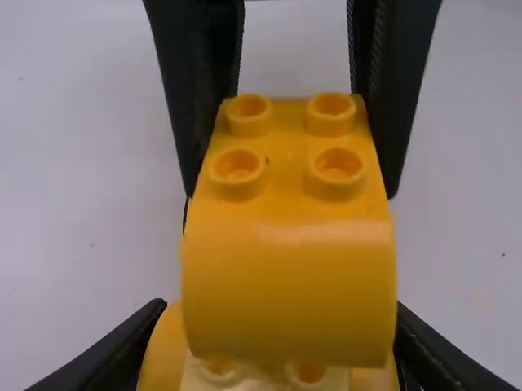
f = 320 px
<question>How far do I shift left or right to line up with the rounded yellow brick near [285, 278]? (Unit: cm) Tell me briefly.</question>
<answer>0.2 centimetres right, approximately.</answer>
<question>Would the jaws have to travel up or down in the wrist-cam image to be aimed directly at the rounded yellow brick near [285, 278]? Tell me briefly.</question>
<answer>Should be up.</answer>
